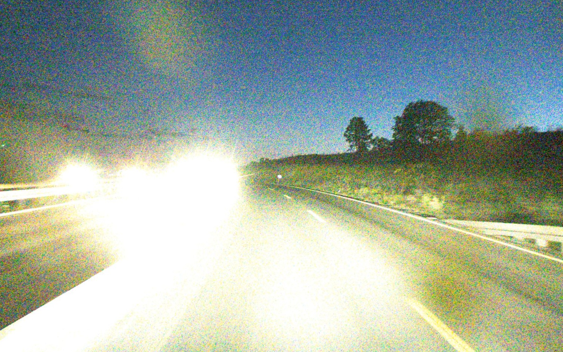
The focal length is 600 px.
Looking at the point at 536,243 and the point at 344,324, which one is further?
the point at 536,243

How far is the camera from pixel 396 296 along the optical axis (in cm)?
785

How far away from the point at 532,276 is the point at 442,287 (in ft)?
6.78

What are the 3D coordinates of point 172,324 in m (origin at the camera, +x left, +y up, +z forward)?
(1.11, -1.45, 6.20)

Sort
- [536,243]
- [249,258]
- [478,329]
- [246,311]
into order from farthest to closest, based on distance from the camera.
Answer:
[536,243], [249,258], [246,311], [478,329]

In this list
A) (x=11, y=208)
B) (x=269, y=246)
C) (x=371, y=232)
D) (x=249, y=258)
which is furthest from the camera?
(x=11, y=208)

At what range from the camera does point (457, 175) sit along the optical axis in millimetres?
44522

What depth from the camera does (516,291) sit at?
8.23 metres

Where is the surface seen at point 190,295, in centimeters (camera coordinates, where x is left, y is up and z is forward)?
(116, -144, 768)

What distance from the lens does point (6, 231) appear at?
1498 cm

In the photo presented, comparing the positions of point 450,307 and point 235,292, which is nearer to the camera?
point 450,307

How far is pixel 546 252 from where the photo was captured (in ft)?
41.9

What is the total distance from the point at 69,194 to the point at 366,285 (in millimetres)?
20850

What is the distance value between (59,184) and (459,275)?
20.5 m

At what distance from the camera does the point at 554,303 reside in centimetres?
745

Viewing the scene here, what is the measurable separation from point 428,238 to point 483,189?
884 inches

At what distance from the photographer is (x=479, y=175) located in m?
40.4

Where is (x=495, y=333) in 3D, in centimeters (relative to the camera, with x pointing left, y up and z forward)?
(-211, -148, 592)

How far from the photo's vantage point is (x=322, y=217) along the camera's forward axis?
73.0 feet

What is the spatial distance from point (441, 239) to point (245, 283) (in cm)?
813

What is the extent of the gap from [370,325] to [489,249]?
307 inches

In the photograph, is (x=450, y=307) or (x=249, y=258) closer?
(x=450, y=307)

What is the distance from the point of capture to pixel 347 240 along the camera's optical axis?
1422cm
